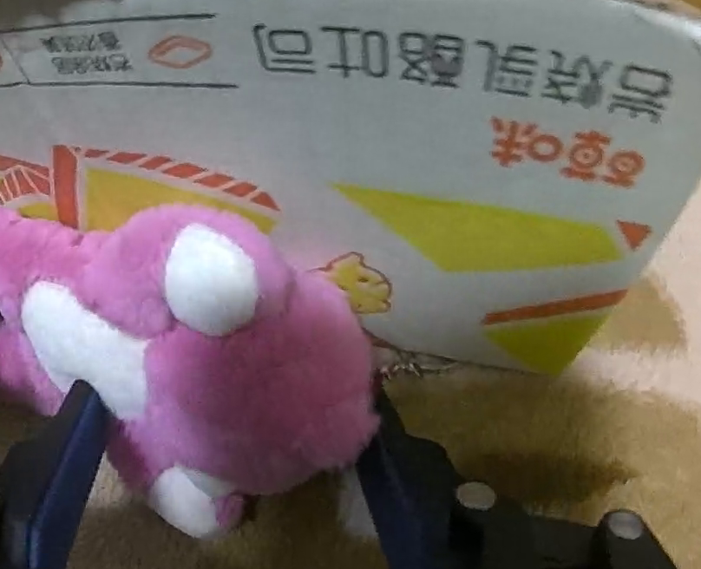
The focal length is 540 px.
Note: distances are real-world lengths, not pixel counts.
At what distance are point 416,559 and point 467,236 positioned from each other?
0.179 feet

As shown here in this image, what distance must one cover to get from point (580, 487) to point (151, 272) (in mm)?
116

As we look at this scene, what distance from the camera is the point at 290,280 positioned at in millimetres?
94

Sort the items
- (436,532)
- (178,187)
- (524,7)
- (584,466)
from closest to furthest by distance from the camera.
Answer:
(524,7)
(436,532)
(178,187)
(584,466)

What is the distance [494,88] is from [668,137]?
2.7 centimetres

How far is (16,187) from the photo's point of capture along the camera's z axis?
0.369ft

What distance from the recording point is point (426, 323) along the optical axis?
0.415ft

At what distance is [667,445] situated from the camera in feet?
0.415

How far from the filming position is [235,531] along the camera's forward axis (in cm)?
12.3

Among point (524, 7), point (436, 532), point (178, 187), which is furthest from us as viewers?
point (178, 187)

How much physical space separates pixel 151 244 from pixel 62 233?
32 millimetres

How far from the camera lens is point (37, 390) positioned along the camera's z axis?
115mm

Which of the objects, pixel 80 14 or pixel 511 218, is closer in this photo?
pixel 80 14

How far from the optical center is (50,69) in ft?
0.243

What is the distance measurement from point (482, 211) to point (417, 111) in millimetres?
23

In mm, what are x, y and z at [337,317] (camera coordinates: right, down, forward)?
(-2, 6, 99)

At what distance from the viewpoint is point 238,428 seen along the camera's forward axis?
0.091m

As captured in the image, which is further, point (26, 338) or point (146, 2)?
point (26, 338)

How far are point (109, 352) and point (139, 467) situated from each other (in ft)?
0.093

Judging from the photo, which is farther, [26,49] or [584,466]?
[584,466]

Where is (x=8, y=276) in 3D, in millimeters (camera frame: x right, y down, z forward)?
(-75, -1, 101)

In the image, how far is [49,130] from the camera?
0.090m

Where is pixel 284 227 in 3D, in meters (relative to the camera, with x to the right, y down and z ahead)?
(-0.013, -0.011, 0.104)
